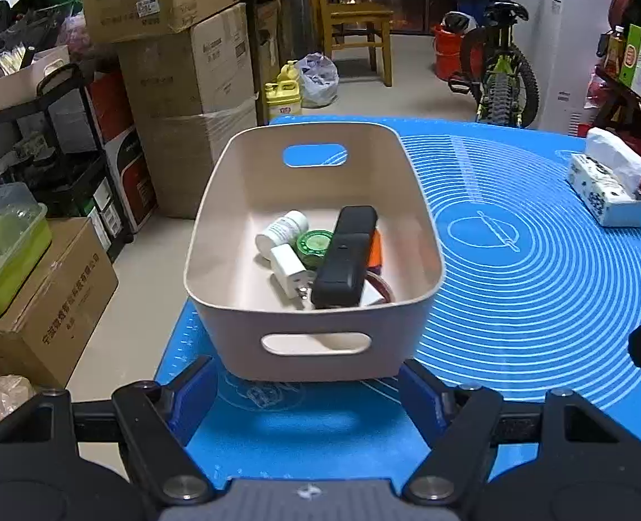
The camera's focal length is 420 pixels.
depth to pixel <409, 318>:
0.298 metres
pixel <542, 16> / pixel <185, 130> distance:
1.506 metres
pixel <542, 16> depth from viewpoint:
1.376 metres
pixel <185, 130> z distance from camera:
1.121 metres
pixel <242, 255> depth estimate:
0.494 metres
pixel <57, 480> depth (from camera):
0.052 metres
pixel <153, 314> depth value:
1.053 metres
